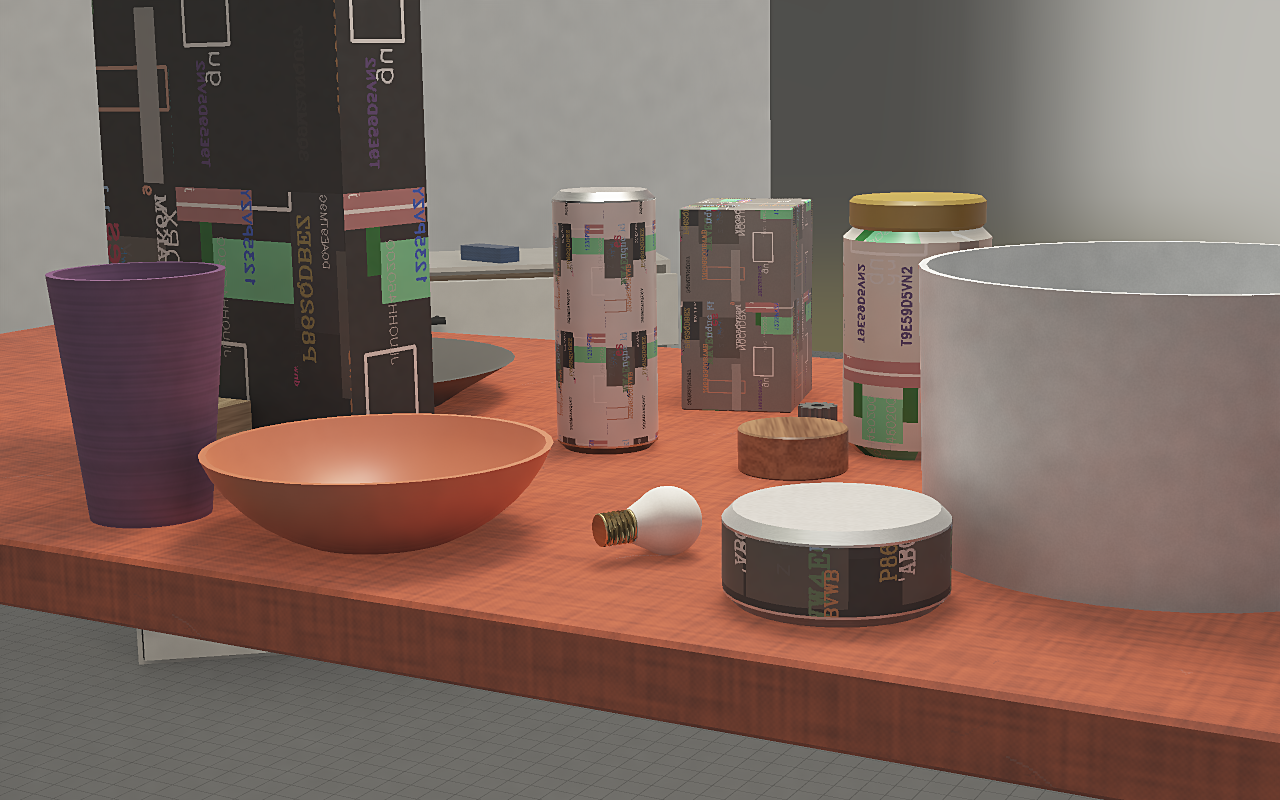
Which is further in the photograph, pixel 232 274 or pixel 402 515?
pixel 232 274

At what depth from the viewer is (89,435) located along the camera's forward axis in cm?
80.6

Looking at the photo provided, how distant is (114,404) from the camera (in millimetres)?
796

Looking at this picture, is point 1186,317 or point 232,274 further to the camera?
point 232,274

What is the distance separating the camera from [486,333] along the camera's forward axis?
2.680 metres

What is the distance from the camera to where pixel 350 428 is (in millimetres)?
854

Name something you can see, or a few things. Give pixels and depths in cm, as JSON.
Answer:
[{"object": "can", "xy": [836, 554], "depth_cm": 64.5}, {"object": "bowl", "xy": [376, 460], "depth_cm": 85.0}]

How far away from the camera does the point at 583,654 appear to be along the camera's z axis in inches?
25.91

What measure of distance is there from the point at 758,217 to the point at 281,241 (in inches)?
11.23

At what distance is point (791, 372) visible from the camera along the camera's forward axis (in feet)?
3.450

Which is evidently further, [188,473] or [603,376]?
[603,376]

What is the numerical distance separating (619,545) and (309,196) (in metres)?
0.235

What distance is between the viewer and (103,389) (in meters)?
0.795

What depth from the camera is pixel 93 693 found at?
8.724 feet

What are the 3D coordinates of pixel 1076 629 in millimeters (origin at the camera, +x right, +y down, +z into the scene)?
(153, 80, 647)

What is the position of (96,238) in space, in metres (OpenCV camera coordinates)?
(-1.119, -0.332, 3.811)

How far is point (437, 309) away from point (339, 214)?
71.32 inches
